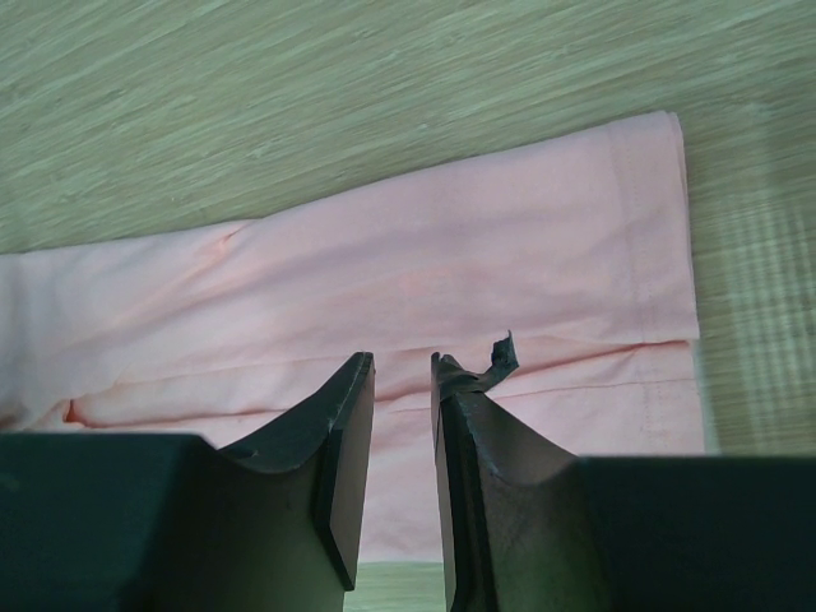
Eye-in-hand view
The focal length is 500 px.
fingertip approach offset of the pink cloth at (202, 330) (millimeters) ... 113
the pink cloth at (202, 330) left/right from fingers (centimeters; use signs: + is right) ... -13.4
